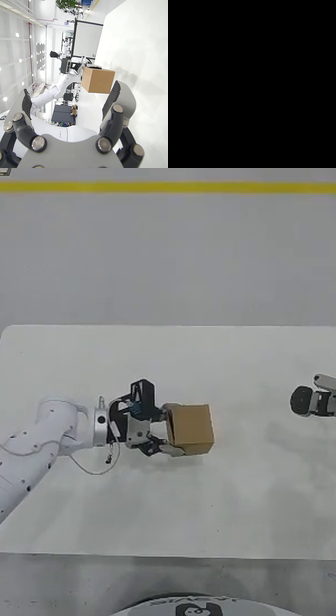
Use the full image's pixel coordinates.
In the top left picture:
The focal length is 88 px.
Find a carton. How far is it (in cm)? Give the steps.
Pixel: (98, 80)
Edge pixels: (95, 92), (99, 68)
Size in pixels = √((99 − 95)² + (92 − 68)²) = 24 px
Physical size ≈ 8.6 cm
Depth = focal length × physical size / size in pixels = 88 × 8.6 / 24 = 31.5 cm
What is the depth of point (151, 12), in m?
0.245
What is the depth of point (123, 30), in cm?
40.3
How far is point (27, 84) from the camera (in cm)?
657.7
